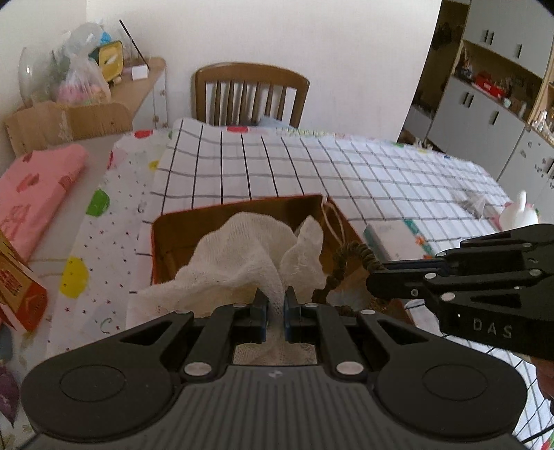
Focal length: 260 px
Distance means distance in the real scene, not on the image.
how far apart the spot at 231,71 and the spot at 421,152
75.1 cm
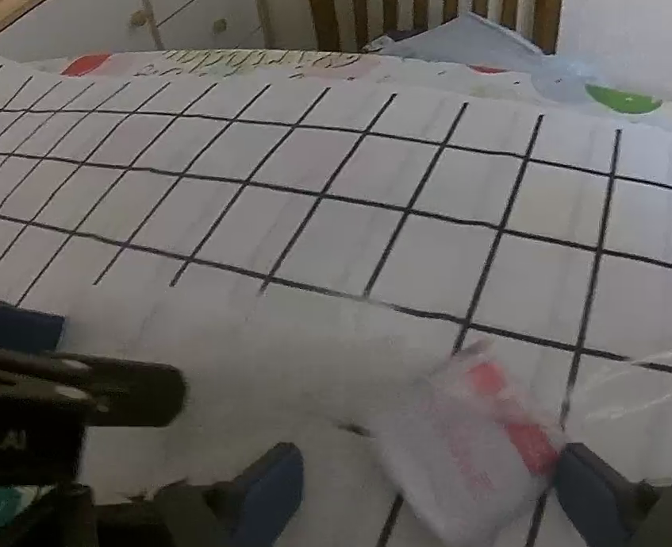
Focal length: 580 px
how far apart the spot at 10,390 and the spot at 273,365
10.7 cm
